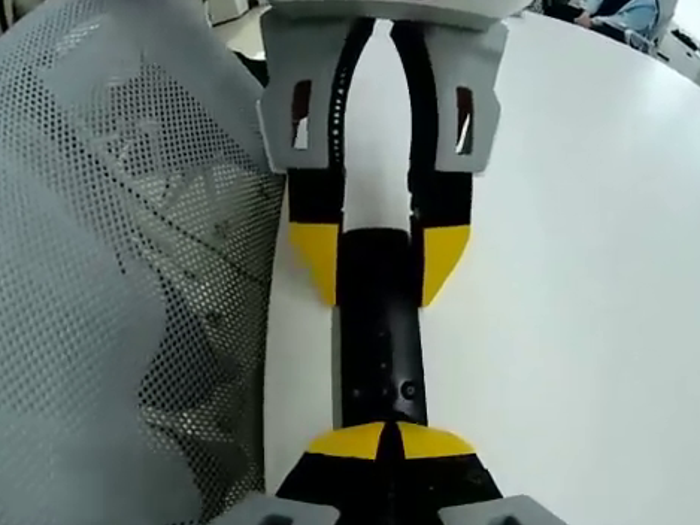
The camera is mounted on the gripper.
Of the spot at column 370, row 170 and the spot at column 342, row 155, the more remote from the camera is the spot at column 370, row 170.
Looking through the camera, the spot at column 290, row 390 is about 14.4 cm away.
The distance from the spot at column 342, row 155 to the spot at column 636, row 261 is 20.7 cm.
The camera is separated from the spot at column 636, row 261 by 15.1 cm.
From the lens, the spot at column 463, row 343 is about 14.5 cm away.
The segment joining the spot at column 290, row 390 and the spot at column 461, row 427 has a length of 8.5 cm.
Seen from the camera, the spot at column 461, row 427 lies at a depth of 12.6 cm.
